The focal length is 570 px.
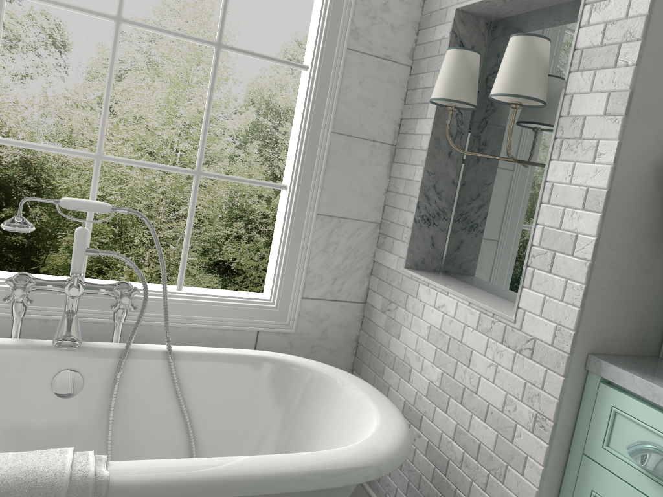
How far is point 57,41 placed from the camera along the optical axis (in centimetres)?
651

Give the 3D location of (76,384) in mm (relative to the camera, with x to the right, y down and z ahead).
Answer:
(-878, 551, 1977)

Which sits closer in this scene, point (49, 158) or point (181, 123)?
point (49, 158)

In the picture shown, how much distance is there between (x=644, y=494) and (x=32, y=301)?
6.19 feet

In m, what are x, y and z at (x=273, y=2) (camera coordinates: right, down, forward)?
(-0.75, -2.86, 7.38)

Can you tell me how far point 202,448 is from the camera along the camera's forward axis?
2.15 m

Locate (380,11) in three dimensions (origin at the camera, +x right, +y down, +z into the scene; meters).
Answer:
(0.21, -0.93, 2.51)

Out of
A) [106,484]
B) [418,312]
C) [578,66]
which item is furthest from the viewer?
[418,312]

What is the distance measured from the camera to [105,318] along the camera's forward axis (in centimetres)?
227

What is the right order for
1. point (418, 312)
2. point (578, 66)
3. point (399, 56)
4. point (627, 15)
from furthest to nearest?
point (399, 56) > point (418, 312) > point (578, 66) > point (627, 15)

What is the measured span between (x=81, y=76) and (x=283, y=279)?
209 inches

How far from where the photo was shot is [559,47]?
2.03 meters

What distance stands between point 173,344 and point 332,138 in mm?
1109

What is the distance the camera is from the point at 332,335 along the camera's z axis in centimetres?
268

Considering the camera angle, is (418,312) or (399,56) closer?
(418,312)

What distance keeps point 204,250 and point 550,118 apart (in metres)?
6.07

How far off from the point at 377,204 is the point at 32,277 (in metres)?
1.44

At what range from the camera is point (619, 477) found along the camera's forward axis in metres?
1.50

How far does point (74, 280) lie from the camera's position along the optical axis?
2.01 m

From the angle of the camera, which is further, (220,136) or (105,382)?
(220,136)

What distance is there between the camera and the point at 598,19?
5.43 ft

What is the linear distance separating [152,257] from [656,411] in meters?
6.64

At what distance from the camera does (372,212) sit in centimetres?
265
